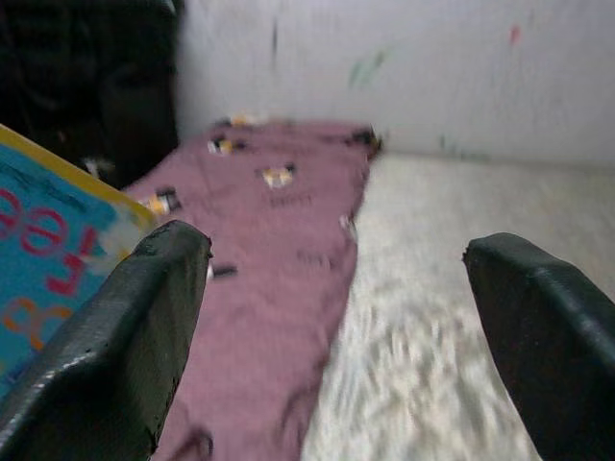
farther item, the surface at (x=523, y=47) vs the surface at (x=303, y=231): the surface at (x=523, y=47)
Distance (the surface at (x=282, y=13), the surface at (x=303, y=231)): 0.793m
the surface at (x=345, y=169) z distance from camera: 1.104m
